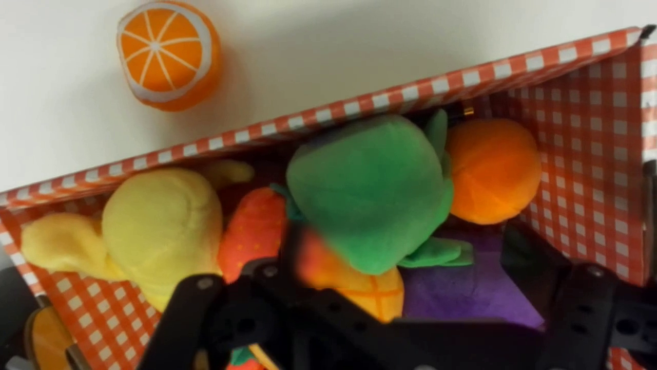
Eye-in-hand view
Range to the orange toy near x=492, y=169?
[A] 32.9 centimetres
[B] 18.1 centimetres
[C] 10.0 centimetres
B
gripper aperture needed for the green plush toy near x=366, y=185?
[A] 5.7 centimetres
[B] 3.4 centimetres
A
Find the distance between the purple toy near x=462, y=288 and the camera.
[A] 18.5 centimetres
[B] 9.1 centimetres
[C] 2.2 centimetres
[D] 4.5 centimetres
A
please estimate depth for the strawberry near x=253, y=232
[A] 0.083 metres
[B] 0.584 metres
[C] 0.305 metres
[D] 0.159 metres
D
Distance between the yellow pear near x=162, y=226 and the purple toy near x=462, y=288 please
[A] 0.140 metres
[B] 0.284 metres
A
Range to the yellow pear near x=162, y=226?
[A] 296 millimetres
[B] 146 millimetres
B
